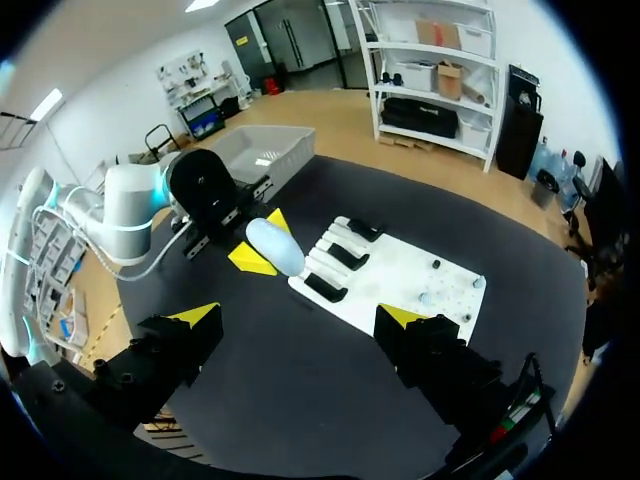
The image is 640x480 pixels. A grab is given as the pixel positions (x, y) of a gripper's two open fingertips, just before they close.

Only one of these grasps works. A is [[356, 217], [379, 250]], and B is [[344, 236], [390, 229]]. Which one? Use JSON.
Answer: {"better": "A", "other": "slips"}

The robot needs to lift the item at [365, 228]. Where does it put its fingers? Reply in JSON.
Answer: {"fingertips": [[340, 230], [390, 237]]}

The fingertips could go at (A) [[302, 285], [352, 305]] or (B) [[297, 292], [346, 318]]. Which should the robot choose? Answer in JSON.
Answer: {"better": "A", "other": "slips"}

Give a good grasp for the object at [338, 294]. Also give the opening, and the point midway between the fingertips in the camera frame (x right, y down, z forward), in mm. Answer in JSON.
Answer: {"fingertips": [[319, 304], [335, 282]], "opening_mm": 42, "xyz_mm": [32, 89, 306]}

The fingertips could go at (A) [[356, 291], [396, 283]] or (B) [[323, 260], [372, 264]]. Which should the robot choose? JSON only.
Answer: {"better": "B", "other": "misses"}

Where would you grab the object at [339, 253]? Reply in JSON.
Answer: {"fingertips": [[338, 273], [356, 249]]}

